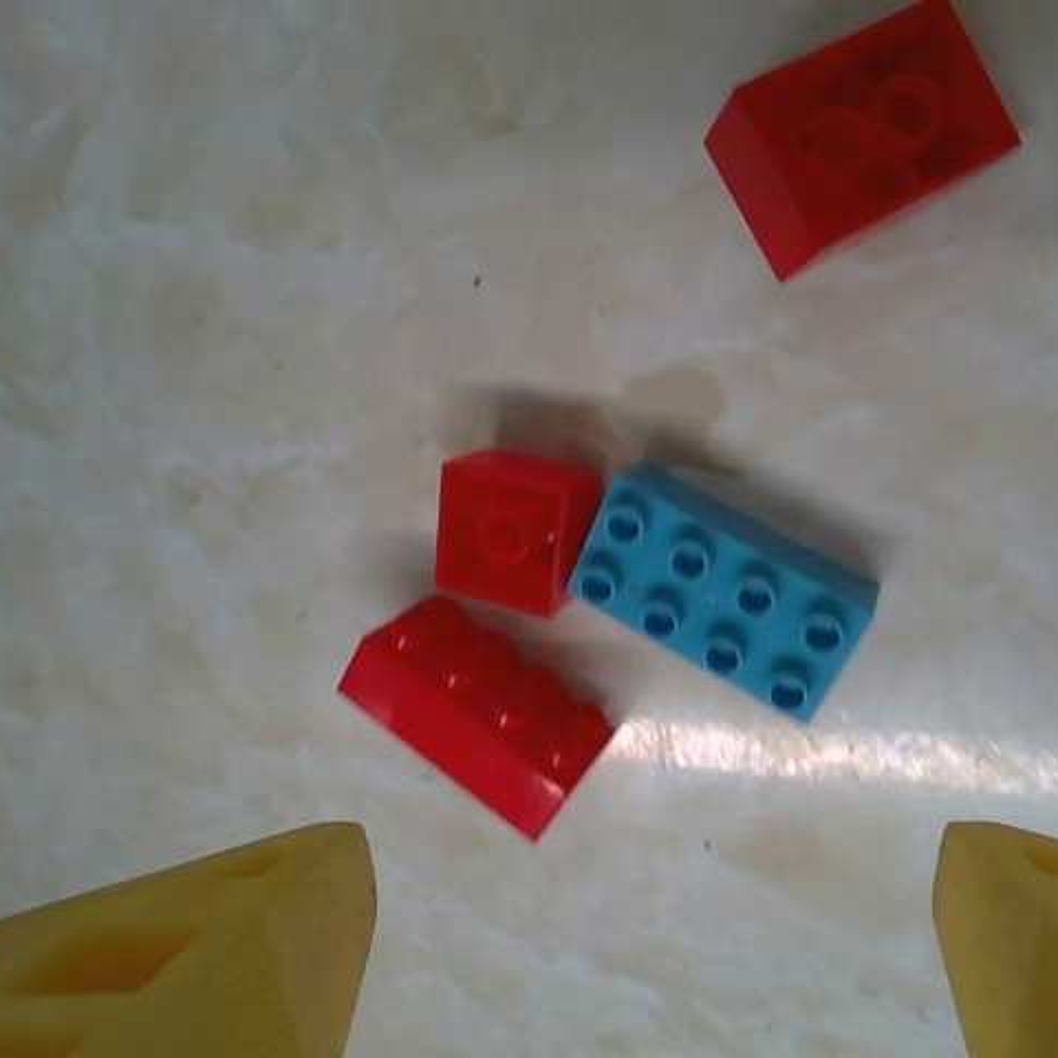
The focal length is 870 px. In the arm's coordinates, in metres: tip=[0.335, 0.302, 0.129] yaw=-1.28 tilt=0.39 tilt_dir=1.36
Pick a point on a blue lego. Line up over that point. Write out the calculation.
Blue lego: at (763, 611)
Where the gripper would land: (811, 588)
Error right in the image ≈ -0.009 m
Error up in the image ≈ -0.005 m
Image right, in the arm's axes = (cos(yaw), sin(yaw)) = (cos(-1.28), sin(-1.28)) = (0.287, -0.958)
Image up, in the arm's axes = (-sin(yaw), cos(yaw)) = (0.958, 0.287)
Move = error right * image right + error up * image up = -0.009 * (0.287, -0.958) + (-0.005) * (0.958, 0.287) = (-0.007, 0.007) m
Goal = tip + move = (0.335, 0.302) + (-0.007, 0.007) = (0.328, 0.309) m
Distance to move = sqrt((-0.007)^2 + 0.007^2) = 0.010 m
Lined up already (within 0.02 m)? 0.010 < 0.02, so yes
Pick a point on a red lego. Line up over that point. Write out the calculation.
Red lego: at (871, 122)
Where the gripper would land: (811, 588)
Error right in the image ≈ 0.008 m
Error up in the image ≈ 0.090 m
Image right, in the arm's axes = (cos(yaw), sin(yaw)) = (cos(-1.28), sin(-1.28)) = (0.287, -0.958)
Image up, in the arm's axes = (-sin(yaw), cos(yaw)) = (0.958, 0.287)
Move = error right * image right + error up * image up = 0.008 * (0.287, -0.958) + 0.090 * (0.958, 0.287) = (0.089, 0.018) m
Goal = tip + move = (0.335, 0.302) + (0.089, 0.018) = (0.424, 0.320) m
Distance to move = sqrt(0.089^2 + 0.018^2) = 0.091 m
Lined up already (within 0.02 m)? 0.091 >= 0.02, so no
